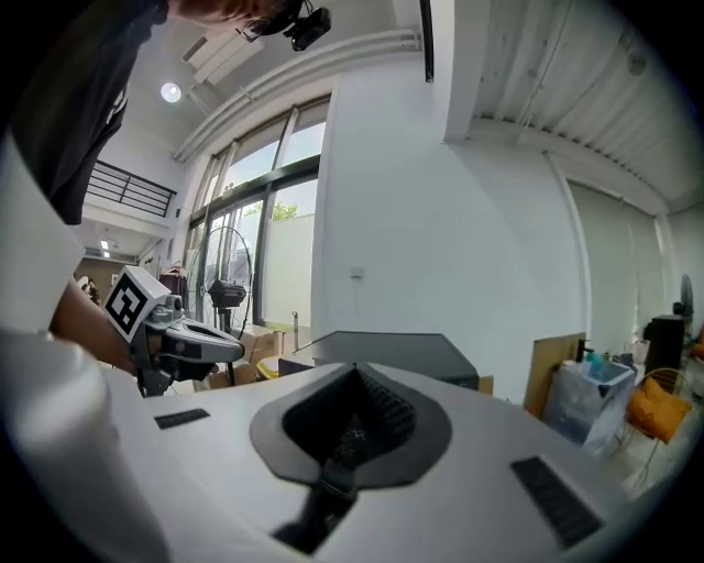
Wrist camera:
- the surface at column 402, row 200 camera depth: 1.17 meters
- viewer distance to the surface at column 228, row 220: 2.28 meters
- the surface at column 234, row 246 depth: 2.12 meters
- measured depth of the surface at column 344, row 170: 1.34 meters
- camera depth of the surface at column 370, row 282: 1.20 meters
- the surface at column 348, row 291 camera range: 1.24 meters
- the surface at column 415, row 189 distance from lens: 1.15 meters
